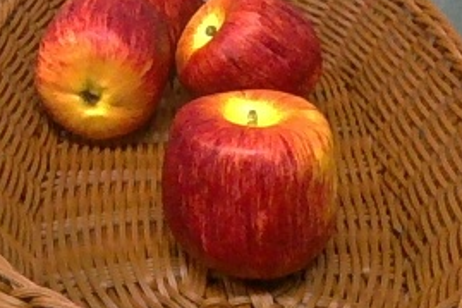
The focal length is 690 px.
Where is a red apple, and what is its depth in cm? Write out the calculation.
Position in the image: (105, 52)
Edges: (44, 38), (164, 86)
Size in the image = √((164 - 44)² + (86 - 38)²) = 129 px
Actual size ≈ 6.0 cm
Depth = focal length · actual size / size in the image = 690 · 6.0 / 129 = 32.1 cm
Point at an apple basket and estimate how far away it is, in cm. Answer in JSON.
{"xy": [59, 246], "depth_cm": 27.6}
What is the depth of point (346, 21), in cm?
40.7
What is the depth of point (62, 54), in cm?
31.4
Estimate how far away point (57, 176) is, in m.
0.316
